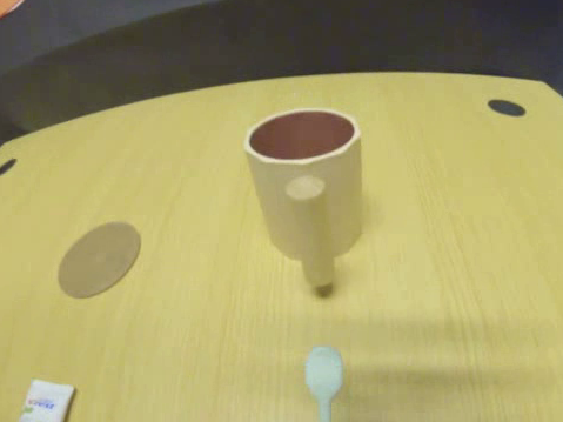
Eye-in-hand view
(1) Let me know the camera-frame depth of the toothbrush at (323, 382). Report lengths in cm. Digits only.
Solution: 12.4
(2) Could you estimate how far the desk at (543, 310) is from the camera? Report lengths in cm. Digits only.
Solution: 20.9
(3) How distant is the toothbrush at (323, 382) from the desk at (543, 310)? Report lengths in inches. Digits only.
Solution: 7.5
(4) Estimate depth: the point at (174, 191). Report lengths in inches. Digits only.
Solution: 15.2
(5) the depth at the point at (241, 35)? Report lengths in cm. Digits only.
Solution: 54.7
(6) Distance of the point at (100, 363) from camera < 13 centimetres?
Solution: No.
